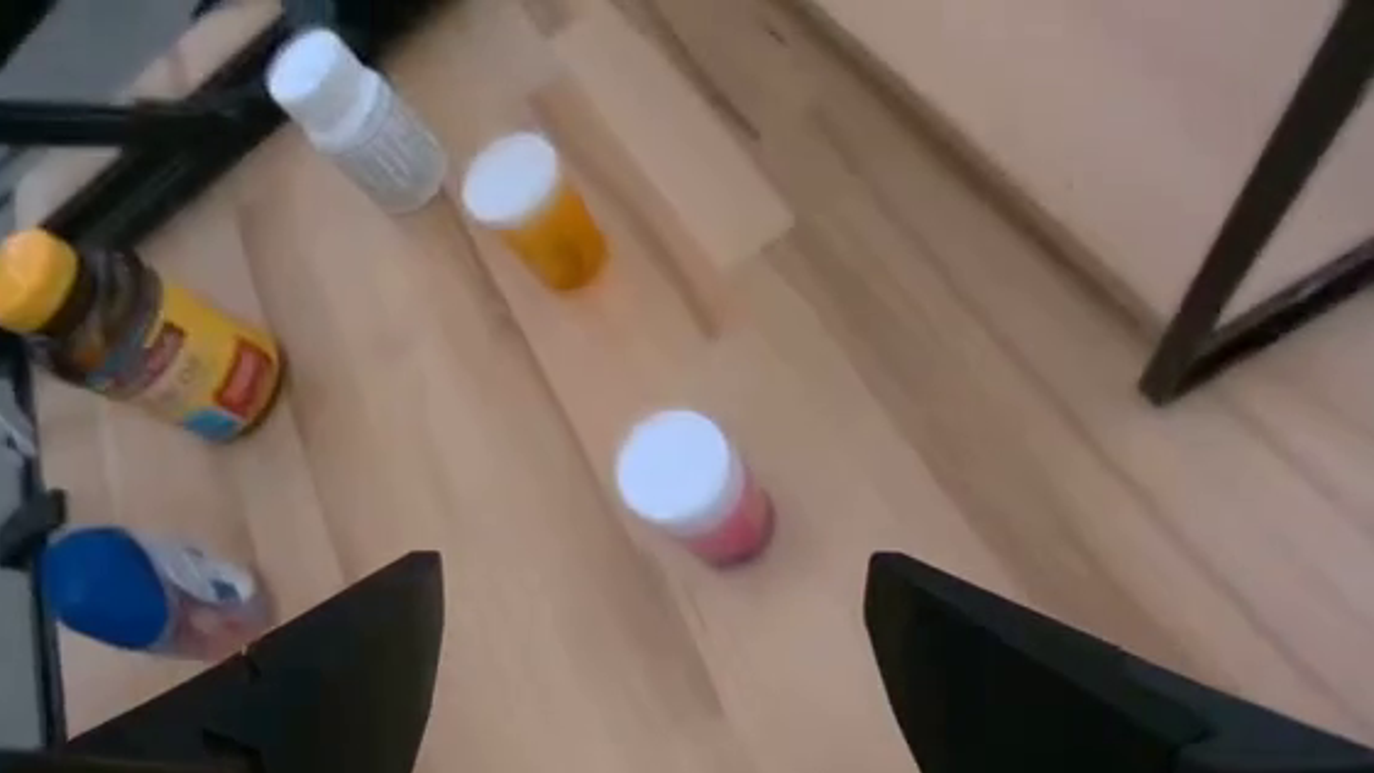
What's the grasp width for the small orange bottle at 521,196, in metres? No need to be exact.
roughly 0.04 metres
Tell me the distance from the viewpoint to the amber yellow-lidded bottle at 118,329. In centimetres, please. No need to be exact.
roughly 37 centimetres
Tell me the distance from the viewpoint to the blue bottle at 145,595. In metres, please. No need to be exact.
roughly 0.34 metres
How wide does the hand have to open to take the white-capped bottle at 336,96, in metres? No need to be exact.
roughly 0.05 metres
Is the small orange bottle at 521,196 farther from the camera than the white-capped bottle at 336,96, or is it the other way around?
the white-capped bottle
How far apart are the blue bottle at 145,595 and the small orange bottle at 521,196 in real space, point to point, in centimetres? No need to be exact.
roughly 23 centimetres
